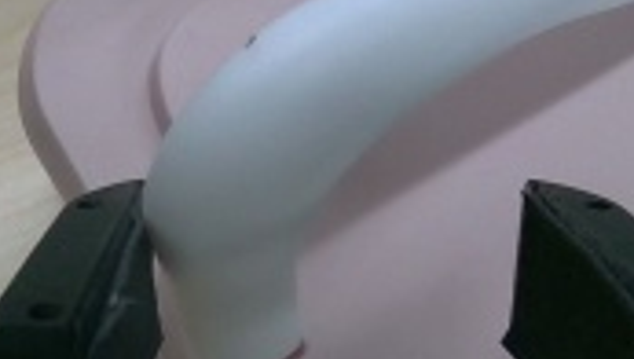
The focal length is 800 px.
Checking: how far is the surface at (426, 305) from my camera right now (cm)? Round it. Somewhere near 14 centimeters.
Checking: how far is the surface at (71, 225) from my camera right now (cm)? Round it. Somewhere near 9 centimeters.
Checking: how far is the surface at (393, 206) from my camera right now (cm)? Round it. Somewhere near 14 centimeters.
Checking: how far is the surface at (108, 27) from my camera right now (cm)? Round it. Somewhere near 15 centimeters.
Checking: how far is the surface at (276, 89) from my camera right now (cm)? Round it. Somewhere near 8 centimeters.
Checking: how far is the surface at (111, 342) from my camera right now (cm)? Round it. Somewhere near 8 centimeters.
